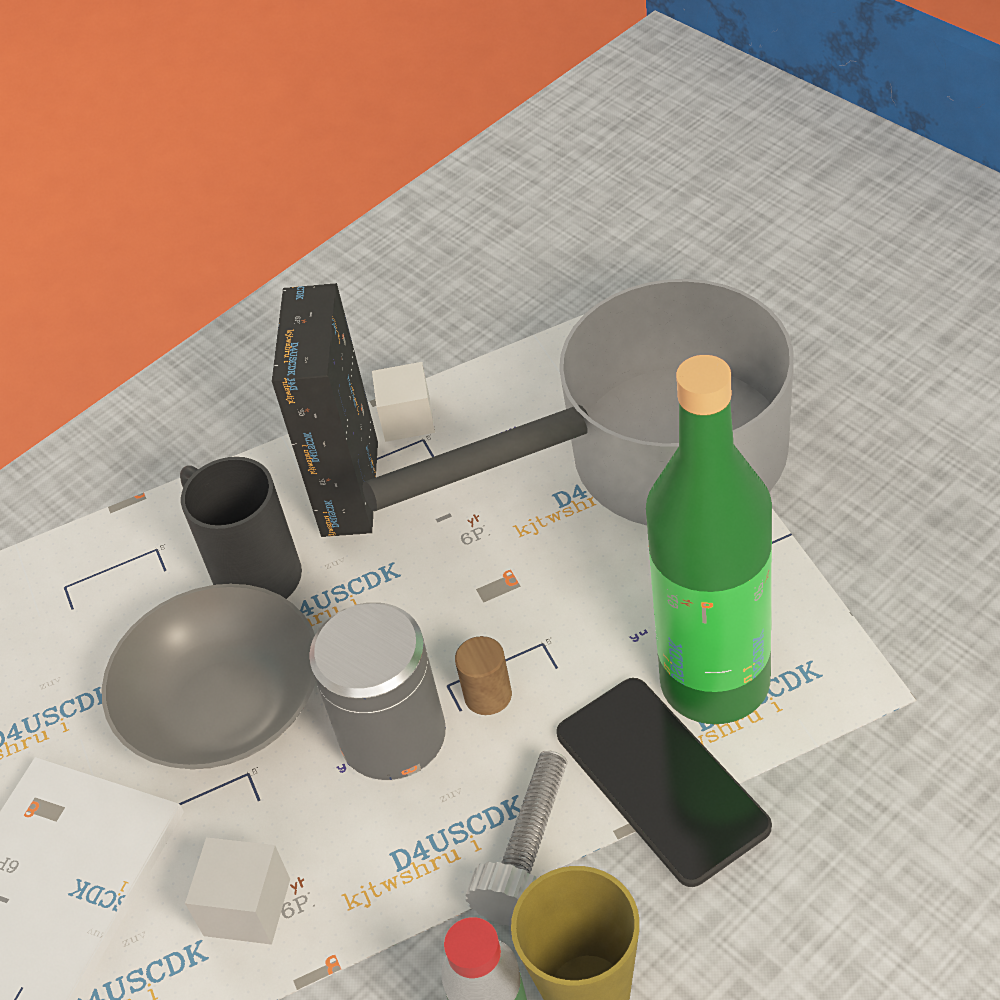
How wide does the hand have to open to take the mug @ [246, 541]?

65 mm

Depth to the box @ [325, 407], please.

1180 mm

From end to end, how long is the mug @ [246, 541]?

96 mm

